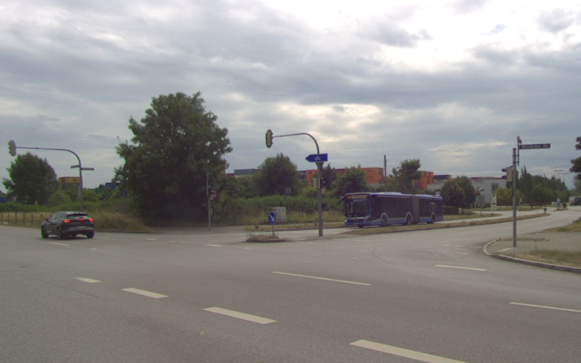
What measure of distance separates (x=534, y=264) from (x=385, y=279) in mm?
4954

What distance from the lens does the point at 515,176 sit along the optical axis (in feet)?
59.5

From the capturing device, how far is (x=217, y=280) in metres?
10.2

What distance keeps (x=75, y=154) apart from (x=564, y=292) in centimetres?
3558

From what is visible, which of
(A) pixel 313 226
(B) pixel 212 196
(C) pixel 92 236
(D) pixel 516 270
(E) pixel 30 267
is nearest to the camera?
(D) pixel 516 270

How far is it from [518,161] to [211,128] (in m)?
26.9

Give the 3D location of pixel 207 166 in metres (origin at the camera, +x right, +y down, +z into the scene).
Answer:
(-6.24, -1.03, 36.72)

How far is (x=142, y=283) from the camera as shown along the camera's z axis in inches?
396

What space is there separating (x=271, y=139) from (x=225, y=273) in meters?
18.2

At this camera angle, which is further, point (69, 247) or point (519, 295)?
point (69, 247)

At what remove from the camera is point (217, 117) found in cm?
4053

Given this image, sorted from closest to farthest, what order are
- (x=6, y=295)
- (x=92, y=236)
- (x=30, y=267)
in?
(x=6, y=295) < (x=30, y=267) < (x=92, y=236)

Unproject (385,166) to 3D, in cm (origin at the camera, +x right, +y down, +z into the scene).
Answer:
(1233, -182, 6096)

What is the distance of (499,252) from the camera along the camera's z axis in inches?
583

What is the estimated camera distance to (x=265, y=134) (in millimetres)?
28896

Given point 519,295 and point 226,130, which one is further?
point 226,130

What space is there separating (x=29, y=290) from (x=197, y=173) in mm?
26831

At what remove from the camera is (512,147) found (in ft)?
59.1

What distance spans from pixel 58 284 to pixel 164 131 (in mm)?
28620

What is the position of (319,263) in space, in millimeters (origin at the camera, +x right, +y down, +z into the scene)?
(830, 2248, 13226)

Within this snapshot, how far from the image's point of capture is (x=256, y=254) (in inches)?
634

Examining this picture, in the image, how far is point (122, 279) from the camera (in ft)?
35.2

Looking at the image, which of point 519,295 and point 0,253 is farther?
point 0,253
